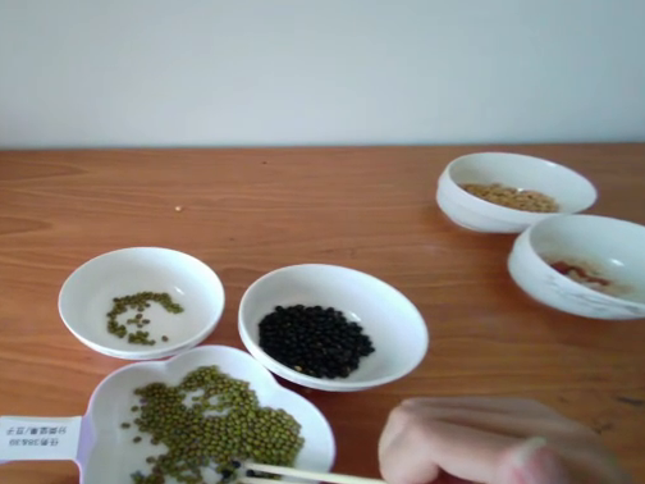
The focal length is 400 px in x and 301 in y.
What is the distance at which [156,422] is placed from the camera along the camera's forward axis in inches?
9.02

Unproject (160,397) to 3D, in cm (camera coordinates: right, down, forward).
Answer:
(-10.4, 14.1, 24.3)

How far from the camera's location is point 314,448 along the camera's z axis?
0.796 ft

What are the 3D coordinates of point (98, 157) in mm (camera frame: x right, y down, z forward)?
(-272, -148, 456)

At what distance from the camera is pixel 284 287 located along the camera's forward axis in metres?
0.318

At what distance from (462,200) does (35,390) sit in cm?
42.1

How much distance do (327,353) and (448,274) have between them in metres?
0.172

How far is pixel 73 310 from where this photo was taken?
24.1 centimetres

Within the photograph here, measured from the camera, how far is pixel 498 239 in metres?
0.479

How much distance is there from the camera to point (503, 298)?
0.417 metres

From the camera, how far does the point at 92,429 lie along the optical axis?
18.8 centimetres

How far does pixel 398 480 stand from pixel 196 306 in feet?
0.605

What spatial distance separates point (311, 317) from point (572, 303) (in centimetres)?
18.3

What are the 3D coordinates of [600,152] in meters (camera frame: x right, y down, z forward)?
(0.280, -0.125, 0.606)

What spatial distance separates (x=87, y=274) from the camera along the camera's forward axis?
0.255 metres

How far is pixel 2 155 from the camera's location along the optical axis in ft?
1.369
